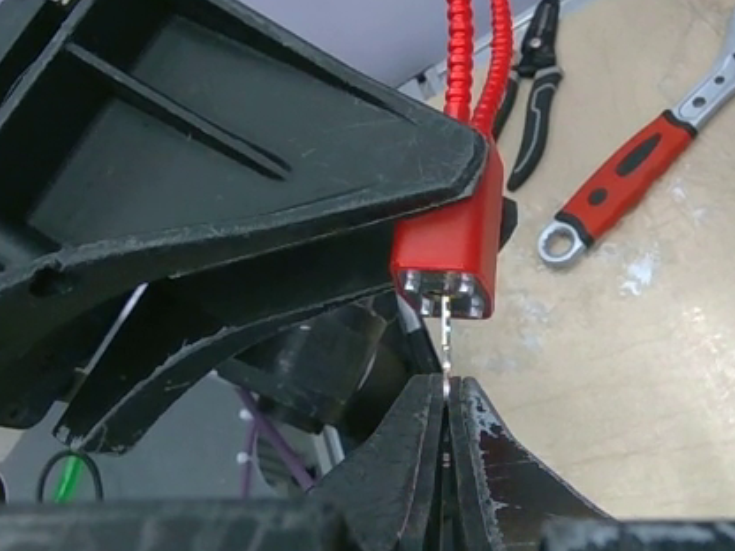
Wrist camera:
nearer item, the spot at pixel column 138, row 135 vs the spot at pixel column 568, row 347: spot at pixel column 138, row 135
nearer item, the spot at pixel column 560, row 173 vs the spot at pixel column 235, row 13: spot at pixel column 235, row 13
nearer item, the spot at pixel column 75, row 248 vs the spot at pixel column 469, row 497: spot at pixel column 469, row 497
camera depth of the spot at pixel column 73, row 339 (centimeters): 19
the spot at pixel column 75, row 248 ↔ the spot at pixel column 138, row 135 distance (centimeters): 3
